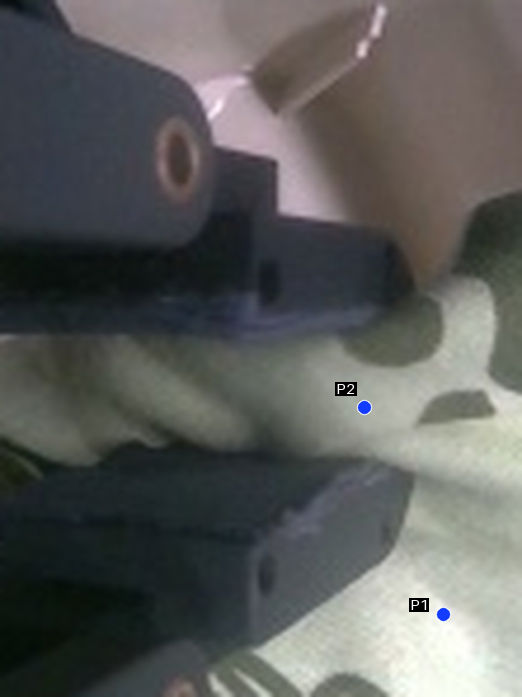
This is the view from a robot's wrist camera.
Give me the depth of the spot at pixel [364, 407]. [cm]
10.8
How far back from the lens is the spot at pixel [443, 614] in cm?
12.3
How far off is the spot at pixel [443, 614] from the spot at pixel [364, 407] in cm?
3.1
